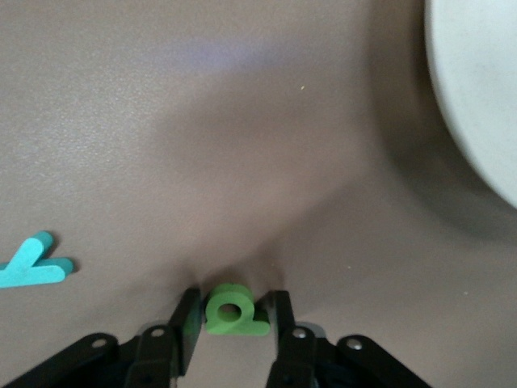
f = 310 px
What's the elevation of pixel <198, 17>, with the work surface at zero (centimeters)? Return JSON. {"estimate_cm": 0.0}
